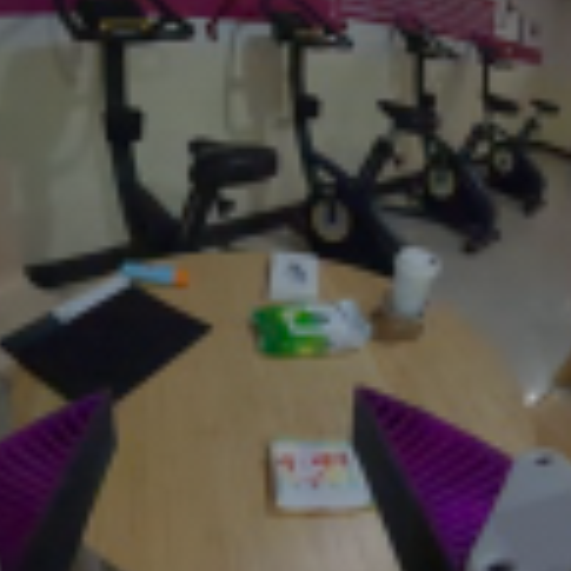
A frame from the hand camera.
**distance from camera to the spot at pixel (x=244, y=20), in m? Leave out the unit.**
2.5

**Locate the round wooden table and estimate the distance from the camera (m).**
(x=214, y=562), 0.6 m

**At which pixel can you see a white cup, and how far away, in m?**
(x=409, y=285), 1.0 m

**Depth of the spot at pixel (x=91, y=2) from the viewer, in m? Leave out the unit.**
1.6

